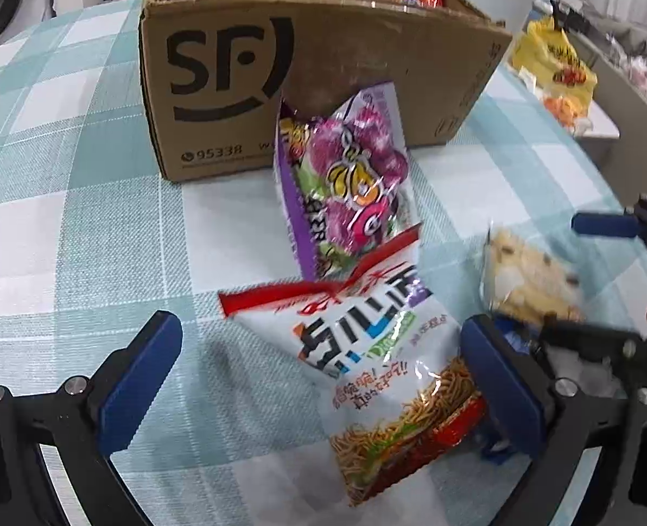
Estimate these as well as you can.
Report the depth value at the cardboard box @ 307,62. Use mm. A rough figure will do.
145
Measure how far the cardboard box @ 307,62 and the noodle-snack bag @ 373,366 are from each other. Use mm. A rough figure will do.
142
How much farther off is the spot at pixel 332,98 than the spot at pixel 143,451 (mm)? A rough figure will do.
54
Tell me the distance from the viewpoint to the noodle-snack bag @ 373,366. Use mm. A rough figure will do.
116
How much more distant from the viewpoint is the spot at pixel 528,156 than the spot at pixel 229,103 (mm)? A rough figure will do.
136
